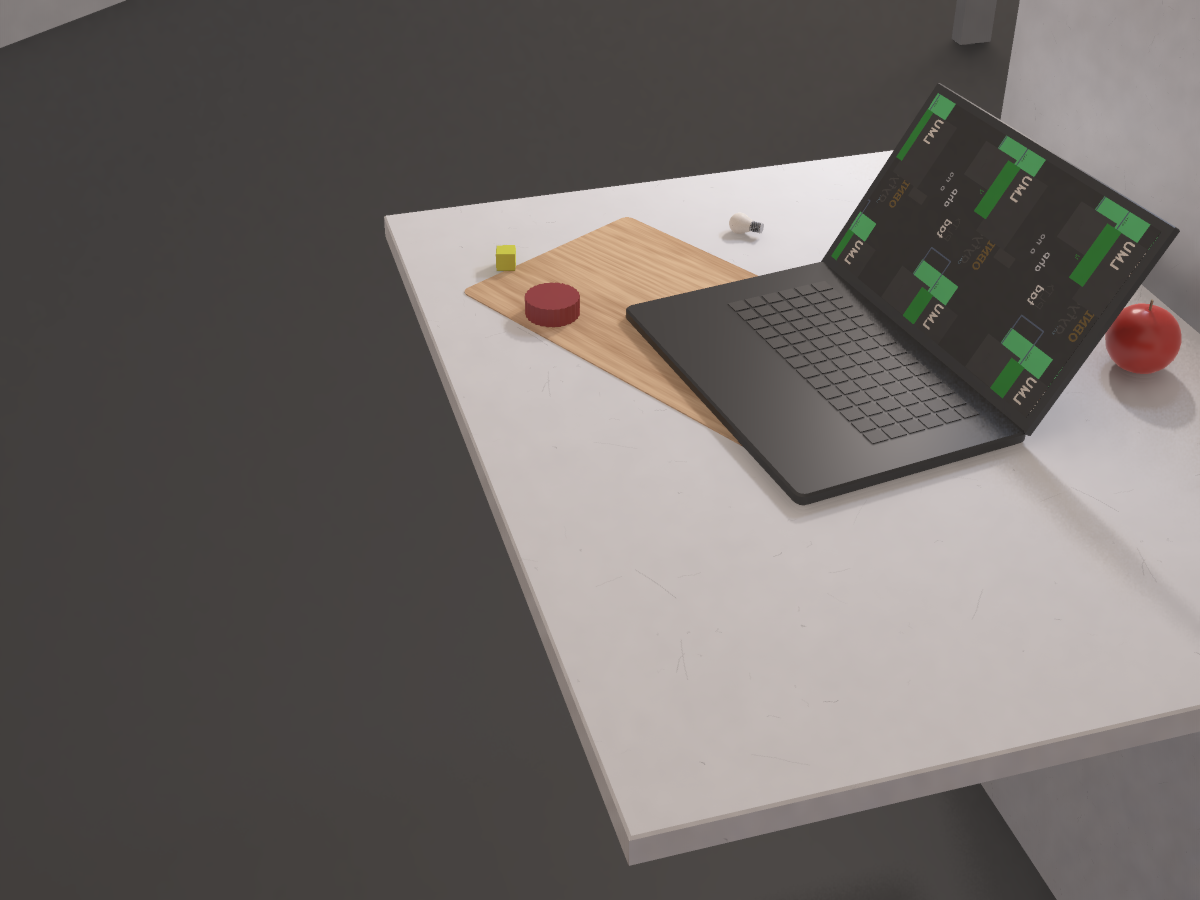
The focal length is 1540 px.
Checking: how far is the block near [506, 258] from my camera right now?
~1.59 meters
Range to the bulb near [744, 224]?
~1.66 meters
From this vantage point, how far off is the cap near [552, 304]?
~1.51 meters
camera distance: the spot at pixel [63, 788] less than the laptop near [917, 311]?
no
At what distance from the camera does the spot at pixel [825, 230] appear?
~1.68 meters
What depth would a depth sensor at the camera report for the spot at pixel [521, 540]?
~1.24 meters
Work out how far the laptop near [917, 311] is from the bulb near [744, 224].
~0.26 meters
